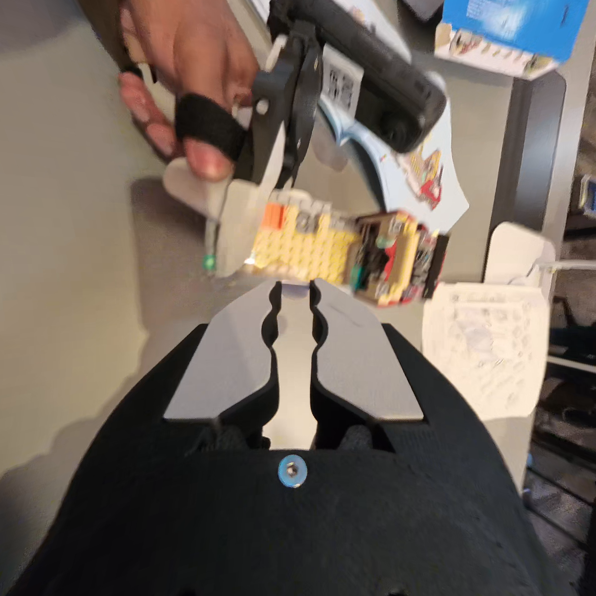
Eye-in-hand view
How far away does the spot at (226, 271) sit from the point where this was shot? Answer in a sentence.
The spot at (226, 271) is at a depth of 14.6 cm.
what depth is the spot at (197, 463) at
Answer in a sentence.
The spot at (197, 463) appears at a camera distance of 5.1 cm.
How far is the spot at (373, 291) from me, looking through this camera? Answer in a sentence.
Measured from the camera, the spot at (373, 291) is 16.8 cm away.
